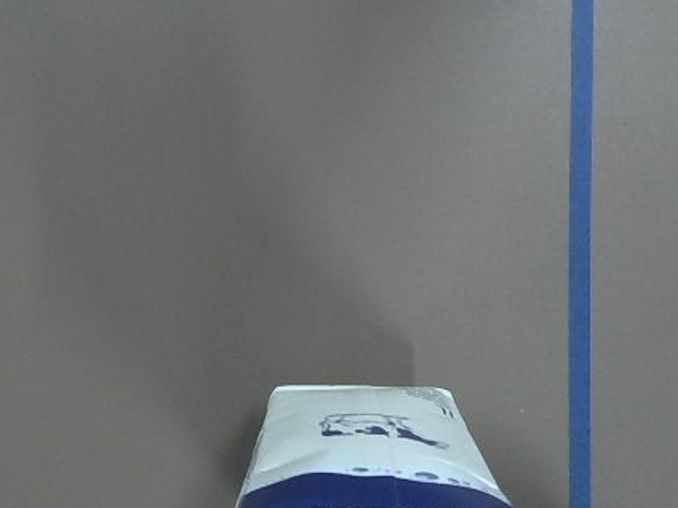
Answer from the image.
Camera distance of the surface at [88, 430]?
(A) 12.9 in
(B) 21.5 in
(A) 12.9 in

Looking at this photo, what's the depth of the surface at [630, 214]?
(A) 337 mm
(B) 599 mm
(A) 337 mm

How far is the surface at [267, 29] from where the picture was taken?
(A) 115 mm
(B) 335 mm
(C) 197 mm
(B) 335 mm

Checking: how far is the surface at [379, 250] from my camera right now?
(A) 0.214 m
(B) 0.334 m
(B) 0.334 m

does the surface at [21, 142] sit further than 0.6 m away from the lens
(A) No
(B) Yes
(A) No

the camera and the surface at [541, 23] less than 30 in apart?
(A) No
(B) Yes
(B) Yes

